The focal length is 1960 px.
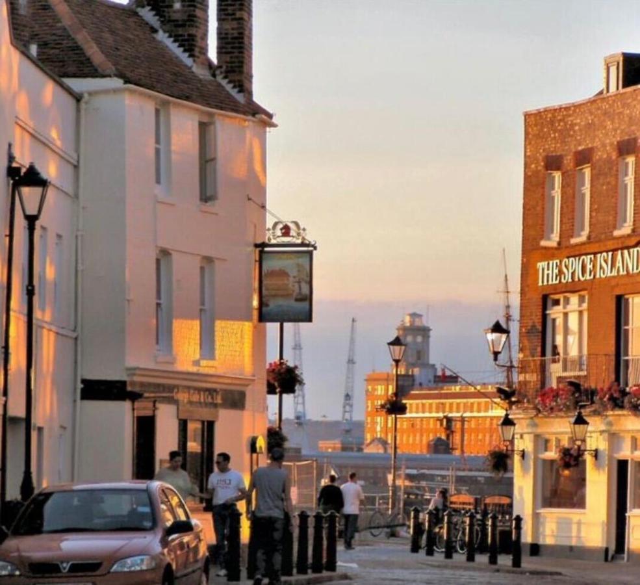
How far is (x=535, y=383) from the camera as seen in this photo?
53094mm

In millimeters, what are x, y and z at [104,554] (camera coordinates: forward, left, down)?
(19109, 2107, 2561)

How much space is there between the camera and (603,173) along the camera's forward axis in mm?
50688

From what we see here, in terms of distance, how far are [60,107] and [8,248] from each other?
7921mm

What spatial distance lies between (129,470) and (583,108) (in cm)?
1904

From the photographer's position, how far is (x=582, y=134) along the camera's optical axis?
51.8m

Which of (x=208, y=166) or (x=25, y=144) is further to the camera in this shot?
(x=208, y=166)

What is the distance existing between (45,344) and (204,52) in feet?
37.3

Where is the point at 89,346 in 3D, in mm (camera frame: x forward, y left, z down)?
(38875, 4583, 1065)

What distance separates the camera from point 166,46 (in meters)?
44.2

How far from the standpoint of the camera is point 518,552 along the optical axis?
1534 inches

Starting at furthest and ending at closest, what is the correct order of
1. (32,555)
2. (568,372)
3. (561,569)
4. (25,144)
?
(568,372), (561,569), (25,144), (32,555)

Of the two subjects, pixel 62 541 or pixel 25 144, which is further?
pixel 25 144

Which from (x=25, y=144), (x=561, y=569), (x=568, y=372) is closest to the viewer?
(x=25, y=144)

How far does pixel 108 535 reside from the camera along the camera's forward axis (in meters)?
19.8

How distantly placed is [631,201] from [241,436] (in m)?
12.5

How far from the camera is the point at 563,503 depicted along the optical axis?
169 feet

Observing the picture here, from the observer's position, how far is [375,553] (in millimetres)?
44406

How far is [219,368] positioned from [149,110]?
6246 mm

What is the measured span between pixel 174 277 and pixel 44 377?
6.27 meters

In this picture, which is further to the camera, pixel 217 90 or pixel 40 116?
pixel 217 90

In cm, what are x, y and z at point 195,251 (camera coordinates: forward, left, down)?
(4209, 267, -87)

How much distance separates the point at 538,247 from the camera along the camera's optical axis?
53.4 m
